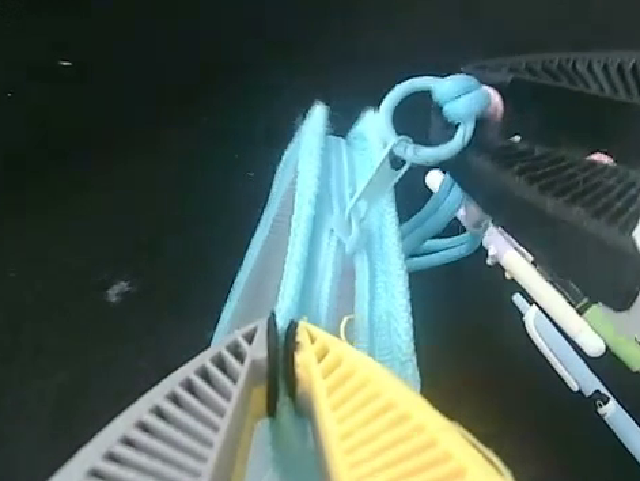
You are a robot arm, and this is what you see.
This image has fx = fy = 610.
the spot at pixel <594, 46> depth: 463 millimeters.
the spot at pixel <136, 466> range from camera: 92 millimeters.
the spot at pixel <625, 273> to the spot at pixel <594, 46> straight line: 364 millimeters.
camera depth of the spot at pixel <625, 273>: 160 millimeters.
distance camera to the spot at pixel <352, 476>: 90 millimeters.
the spot at pixel <332, 427> distance to camera: 102 millimeters.
depth at the spot at pixel <343, 363>: 119 millimeters.
the spot at pixel <332, 427> to the spot at pixel <136, 466> straight line: 31 millimeters.
